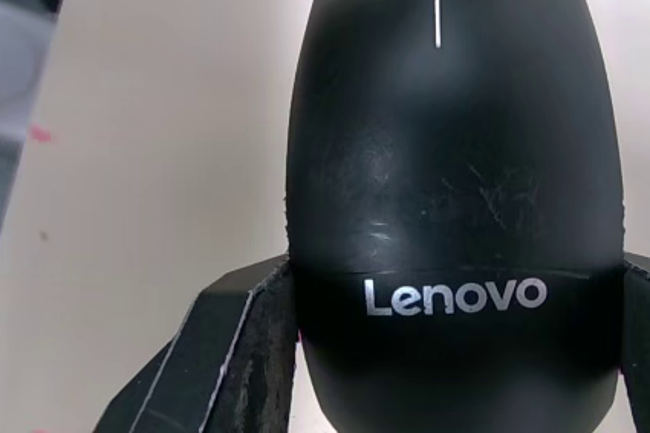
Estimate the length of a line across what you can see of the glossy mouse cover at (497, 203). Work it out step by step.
True size ≈ 5.6 cm
Edge pixels: (286, 203), (621, 203)
Size in the image = 621 - 286 = 335 px
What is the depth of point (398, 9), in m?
0.101
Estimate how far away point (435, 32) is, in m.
0.097
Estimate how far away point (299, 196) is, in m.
0.101
